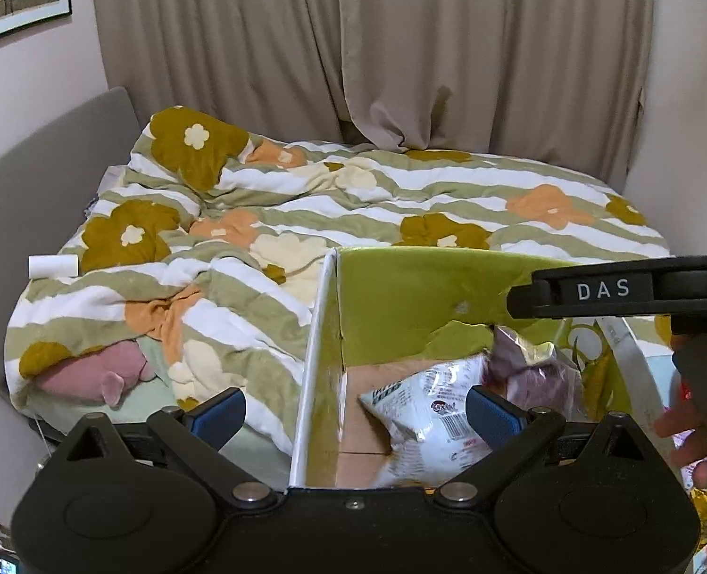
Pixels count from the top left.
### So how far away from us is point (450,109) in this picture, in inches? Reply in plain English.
Looking through the camera, point (450,109) is about 43.5 inches away.

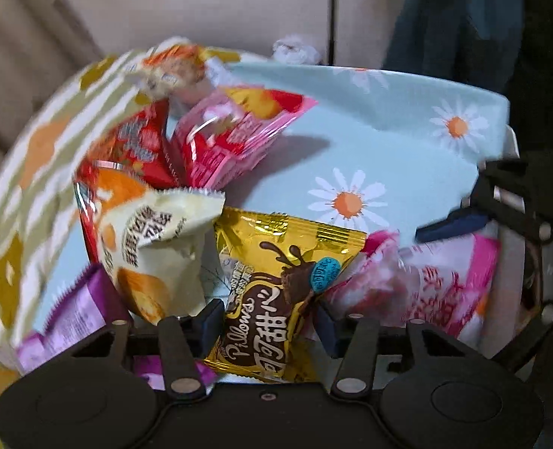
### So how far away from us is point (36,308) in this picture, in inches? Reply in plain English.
Looking through the camera, point (36,308) is about 16.1 inches away.

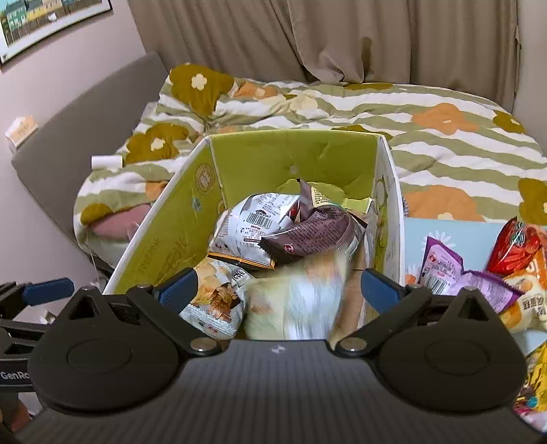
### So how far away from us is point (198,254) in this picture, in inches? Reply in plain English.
Looking through the camera, point (198,254) is about 13.4 inches away.

